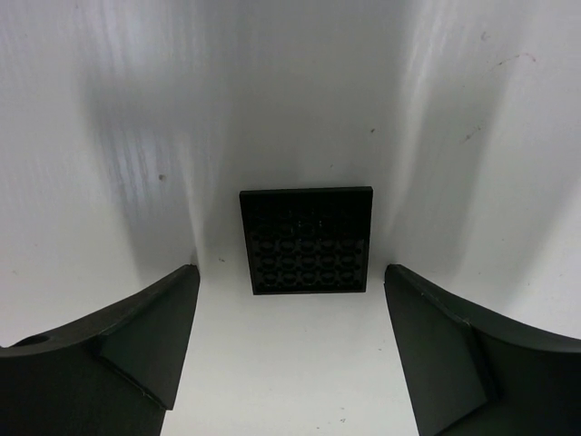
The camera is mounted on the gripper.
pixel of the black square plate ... x=306, y=241
